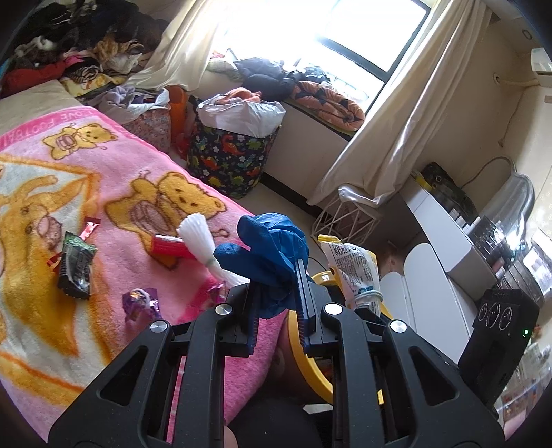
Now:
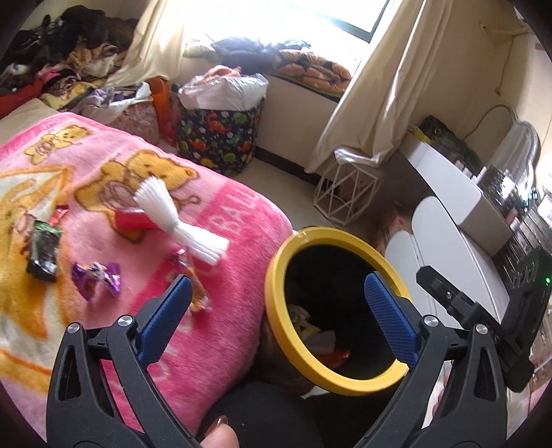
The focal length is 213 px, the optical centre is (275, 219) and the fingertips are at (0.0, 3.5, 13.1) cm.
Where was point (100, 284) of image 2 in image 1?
[143, 310]
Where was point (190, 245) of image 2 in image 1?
[228, 280]
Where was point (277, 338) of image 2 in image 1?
[300, 369]
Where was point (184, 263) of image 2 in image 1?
[222, 296]
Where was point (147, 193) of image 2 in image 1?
[191, 227]
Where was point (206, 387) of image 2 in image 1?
[235, 401]
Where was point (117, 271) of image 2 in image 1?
[155, 296]
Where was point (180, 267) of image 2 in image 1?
[218, 299]
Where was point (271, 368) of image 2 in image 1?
[279, 387]
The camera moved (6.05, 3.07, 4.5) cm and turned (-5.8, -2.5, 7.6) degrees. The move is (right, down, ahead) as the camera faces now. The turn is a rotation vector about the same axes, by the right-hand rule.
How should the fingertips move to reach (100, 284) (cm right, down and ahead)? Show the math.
In image 1: (143, 310)
Lens distortion: too large to triangulate
Estimated depth ≈ 17.5 cm
Right of the camera ≈ -20.4 cm
Down from the camera ≈ 7.6 cm
Offset = (right, down, depth) − fingertips = (-20.4, 7.6, 17.5) − (0.0, 3.5, 13.1) = (-20.4, 4.1, 4.4) cm
Would the fingertips close on that exact spot? no
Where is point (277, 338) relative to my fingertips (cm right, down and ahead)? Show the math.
In image 1: (300, 369)
Lens distortion: too large to triangulate
Estimated depth ≈ 19.9 cm
Right of the camera ≈ 0.1 cm
Down from the camera ≈ 12.5 cm
Offset = (right, down, depth) − fingertips = (0.1, 12.5, 19.9) − (0.0, 3.5, 13.1) = (0.1, 9.0, 6.8) cm
Would the fingertips close on that exact spot? no
